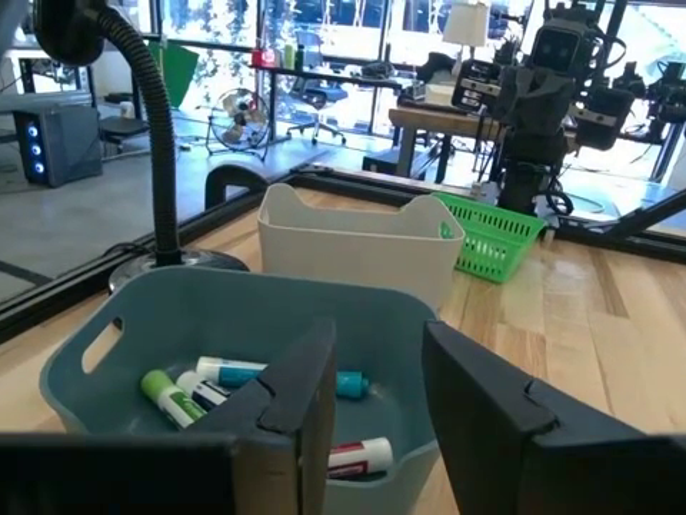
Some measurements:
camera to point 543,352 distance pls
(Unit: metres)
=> 0.420 m
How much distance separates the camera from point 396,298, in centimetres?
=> 32.6 cm
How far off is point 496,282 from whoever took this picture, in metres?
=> 0.542 m
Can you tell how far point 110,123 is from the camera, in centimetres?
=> 406.2 cm
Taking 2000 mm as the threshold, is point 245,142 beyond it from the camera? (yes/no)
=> yes
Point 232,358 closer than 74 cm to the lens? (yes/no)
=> yes
